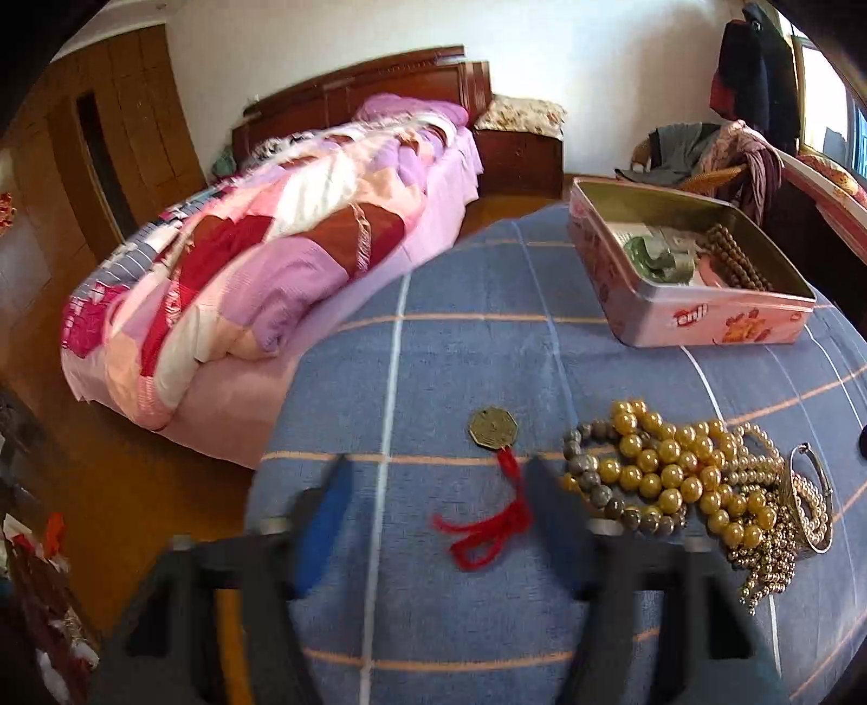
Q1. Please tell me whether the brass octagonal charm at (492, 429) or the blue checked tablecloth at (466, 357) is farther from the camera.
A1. The blue checked tablecloth is the farther one.

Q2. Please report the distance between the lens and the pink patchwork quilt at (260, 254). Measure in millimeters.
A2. The depth is 416 mm.

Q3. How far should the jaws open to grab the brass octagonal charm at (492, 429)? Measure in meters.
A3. It measures about 0.024 m.

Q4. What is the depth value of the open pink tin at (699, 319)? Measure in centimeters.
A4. It's 15.1 cm away.

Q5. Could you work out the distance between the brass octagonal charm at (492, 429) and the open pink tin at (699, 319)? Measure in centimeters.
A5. They're about 14.3 cm apart.

